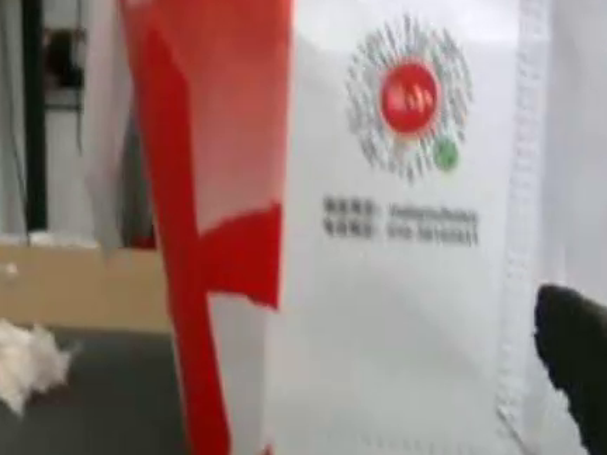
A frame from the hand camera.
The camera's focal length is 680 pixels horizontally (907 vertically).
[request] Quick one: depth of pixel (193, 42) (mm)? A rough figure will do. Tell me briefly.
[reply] The camera sees pixel (193, 42) at a depth of 290 mm.
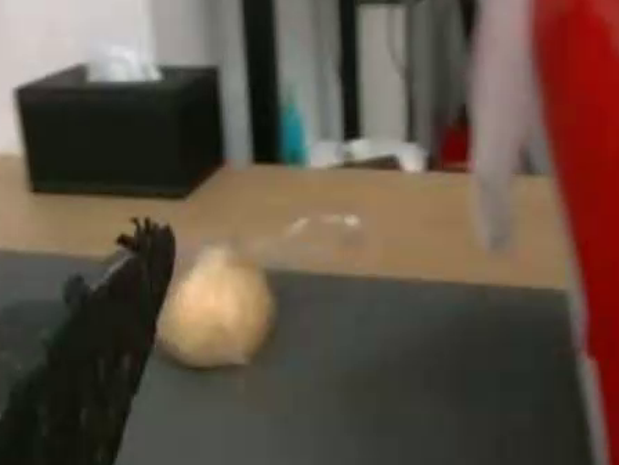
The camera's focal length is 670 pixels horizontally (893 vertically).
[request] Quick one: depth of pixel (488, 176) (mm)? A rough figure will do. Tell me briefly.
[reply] The camera sees pixel (488, 176) at a depth of 264 mm.
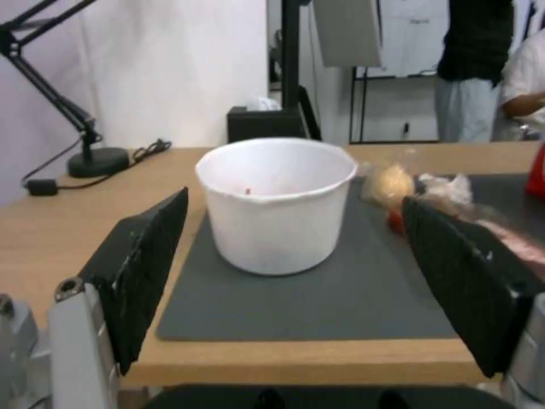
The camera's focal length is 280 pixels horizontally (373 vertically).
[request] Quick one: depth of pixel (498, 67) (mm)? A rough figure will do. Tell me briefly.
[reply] The camera sees pixel (498, 67) at a depth of 1386 mm.
